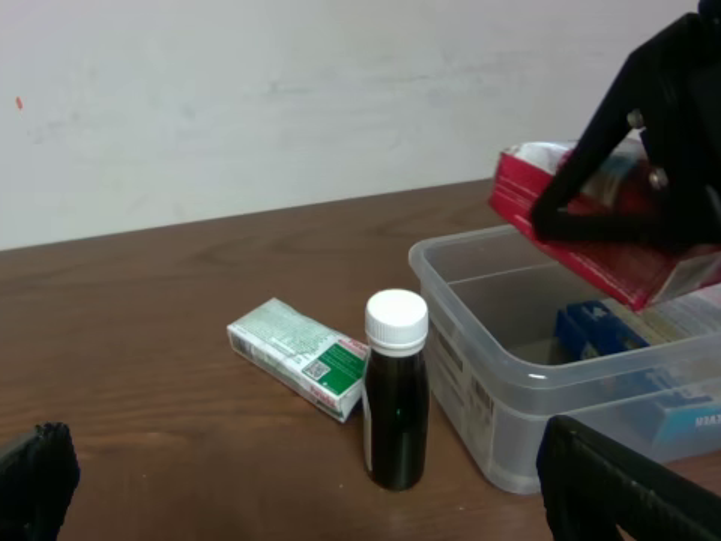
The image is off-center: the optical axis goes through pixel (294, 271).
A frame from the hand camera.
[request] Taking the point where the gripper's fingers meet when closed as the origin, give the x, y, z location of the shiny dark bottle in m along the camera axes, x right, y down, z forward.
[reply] 0.048, -0.014, 0.133
